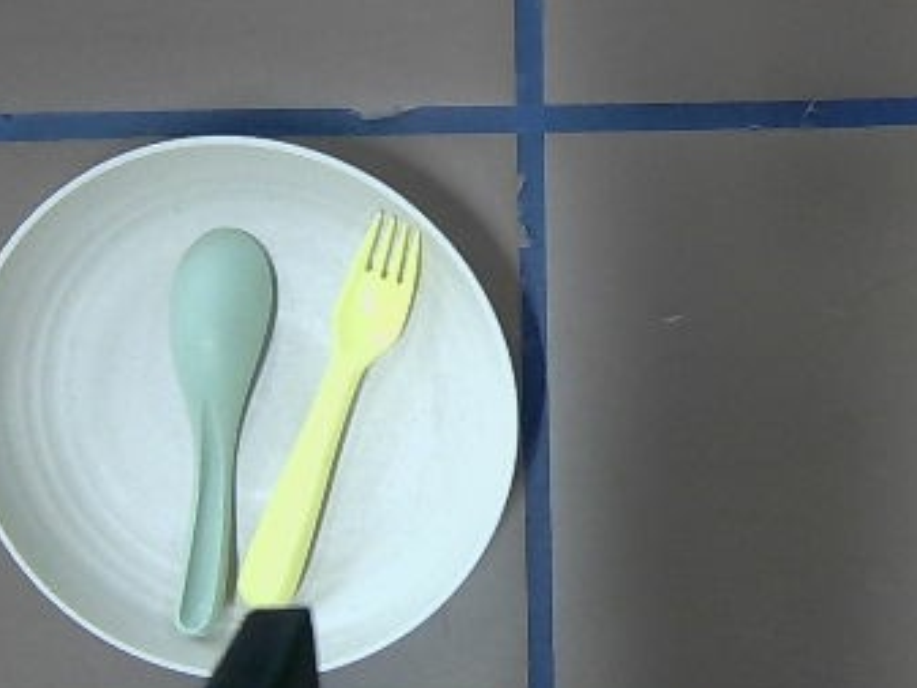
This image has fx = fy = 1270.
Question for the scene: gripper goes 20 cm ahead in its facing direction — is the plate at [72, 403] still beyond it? yep
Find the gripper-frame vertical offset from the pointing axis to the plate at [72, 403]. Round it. 2 in down
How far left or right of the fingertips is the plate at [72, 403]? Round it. 8 in left
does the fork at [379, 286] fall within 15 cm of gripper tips nope
